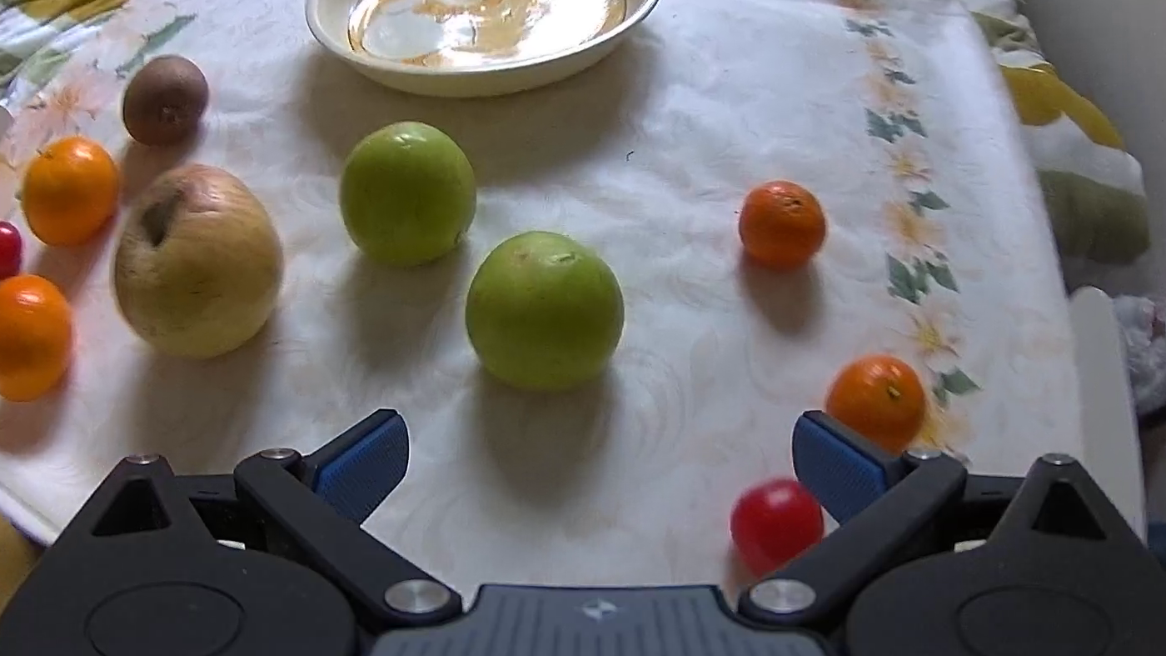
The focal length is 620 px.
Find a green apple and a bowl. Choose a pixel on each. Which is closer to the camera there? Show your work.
Green apple: at (544, 309), depth ≈ 18.8 cm
Bowl: at (485, 7), depth ≈ 33.0 cm
Comparison: 18.8 < 33.0
Closer: green apple
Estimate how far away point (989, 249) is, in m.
0.25
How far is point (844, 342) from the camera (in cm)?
22.8
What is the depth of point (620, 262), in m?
0.24
